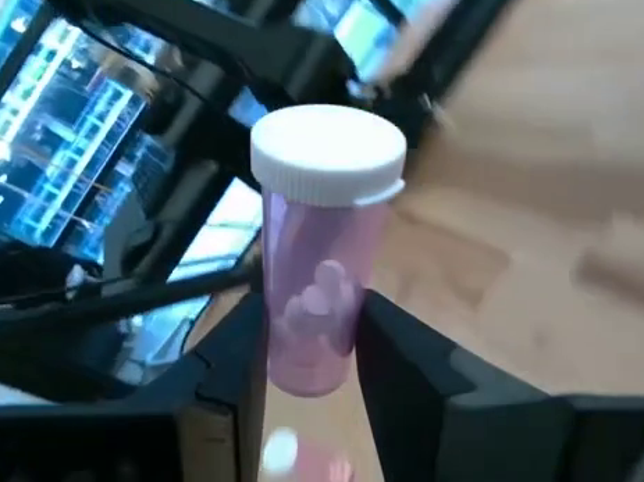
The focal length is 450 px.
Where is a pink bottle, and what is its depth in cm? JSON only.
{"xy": [327, 147], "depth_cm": 7.5}
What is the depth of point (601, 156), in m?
0.28
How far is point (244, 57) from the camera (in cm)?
40.4
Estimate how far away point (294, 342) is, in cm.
9.7
